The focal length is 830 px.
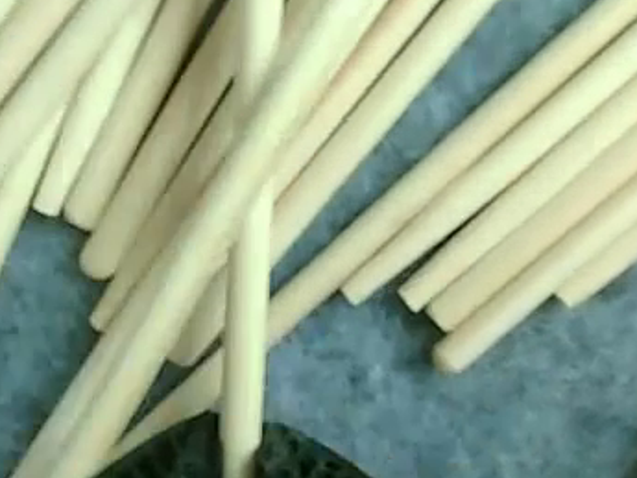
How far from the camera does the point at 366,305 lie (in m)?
0.131

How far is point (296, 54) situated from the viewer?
0.380ft

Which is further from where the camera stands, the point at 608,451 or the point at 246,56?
the point at 608,451

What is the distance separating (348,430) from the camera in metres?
0.134

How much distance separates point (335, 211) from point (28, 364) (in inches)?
2.13

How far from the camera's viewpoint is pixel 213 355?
12.8 cm

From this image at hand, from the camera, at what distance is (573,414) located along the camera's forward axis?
13.5 centimetres

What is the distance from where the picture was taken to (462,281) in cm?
12.8

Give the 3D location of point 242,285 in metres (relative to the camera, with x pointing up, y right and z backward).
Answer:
(-0.007, -0.011, -0.118)

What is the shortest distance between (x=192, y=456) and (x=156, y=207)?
37 millimetres

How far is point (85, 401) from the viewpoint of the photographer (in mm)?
124

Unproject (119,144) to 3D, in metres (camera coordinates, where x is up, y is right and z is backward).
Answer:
(0.014, -0.029, -0.121)

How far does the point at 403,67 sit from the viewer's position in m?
0.122

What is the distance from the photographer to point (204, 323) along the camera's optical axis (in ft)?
0.414

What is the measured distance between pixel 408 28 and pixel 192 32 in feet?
0.102

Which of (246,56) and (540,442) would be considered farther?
(540,442)

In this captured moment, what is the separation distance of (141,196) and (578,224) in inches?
2.59

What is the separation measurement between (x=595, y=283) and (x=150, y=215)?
68mm

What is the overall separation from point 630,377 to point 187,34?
3.44 inches

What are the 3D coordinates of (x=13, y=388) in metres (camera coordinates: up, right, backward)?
(-0.024, -0.048, -0.130)
